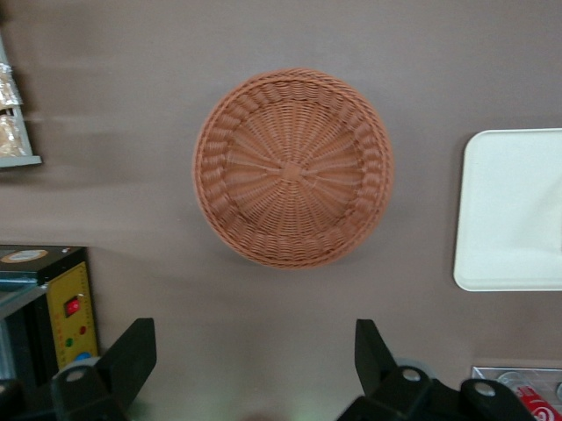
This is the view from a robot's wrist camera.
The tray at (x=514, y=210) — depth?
54.6 cm

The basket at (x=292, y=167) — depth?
53.4 cm

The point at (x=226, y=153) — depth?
53.6 cm

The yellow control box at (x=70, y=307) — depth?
55.2 cm

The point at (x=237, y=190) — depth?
55.1 cm

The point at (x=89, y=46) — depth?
52.5 cm

